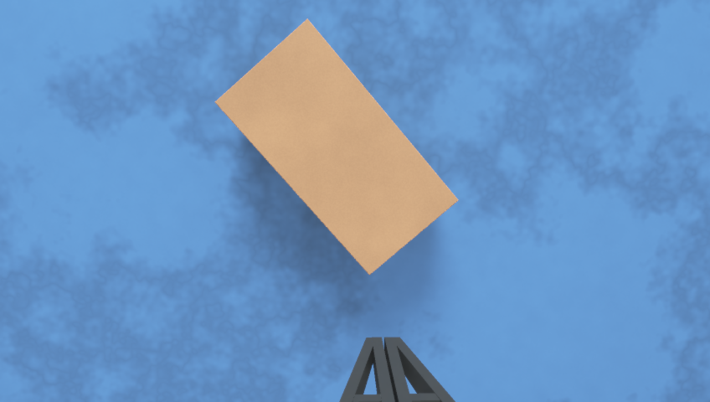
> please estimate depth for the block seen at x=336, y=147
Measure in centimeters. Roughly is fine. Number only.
21
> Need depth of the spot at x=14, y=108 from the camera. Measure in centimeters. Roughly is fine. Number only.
26
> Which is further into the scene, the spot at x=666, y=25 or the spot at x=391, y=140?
spot at x=666, y=25
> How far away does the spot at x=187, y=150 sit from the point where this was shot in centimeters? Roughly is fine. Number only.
26
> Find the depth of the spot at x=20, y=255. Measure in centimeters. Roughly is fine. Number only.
27
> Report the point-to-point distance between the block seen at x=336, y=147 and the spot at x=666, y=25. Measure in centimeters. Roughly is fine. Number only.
20
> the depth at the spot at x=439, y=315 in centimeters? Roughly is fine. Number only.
28
